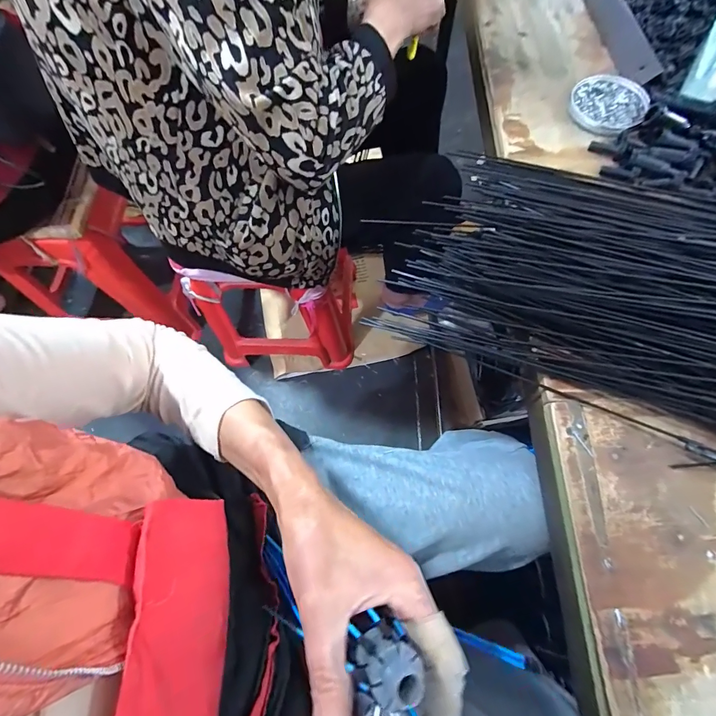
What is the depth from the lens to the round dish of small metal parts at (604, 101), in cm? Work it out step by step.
Opposite edges: (568, 105), (650, 105)
Real size across the line of sight ≈ 10.3 cm
Size in the image = 650 - 568 = 82 px
Focal length ≈ 380 px
Distance = focal length × real size / size in the image = 380 × 10.3 / 82 = 47.7 cm
